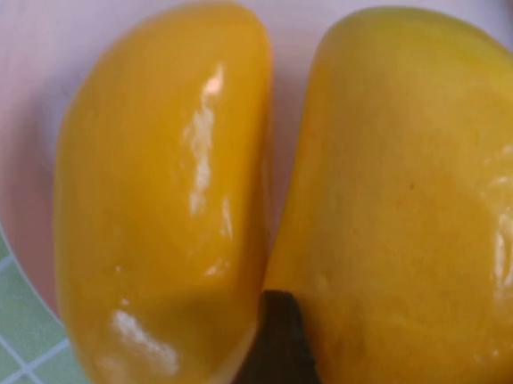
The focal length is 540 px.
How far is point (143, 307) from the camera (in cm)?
13.5
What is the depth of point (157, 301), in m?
0.14
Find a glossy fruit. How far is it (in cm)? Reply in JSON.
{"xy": [161, 242], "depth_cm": 13.1}
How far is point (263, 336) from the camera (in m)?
0.09
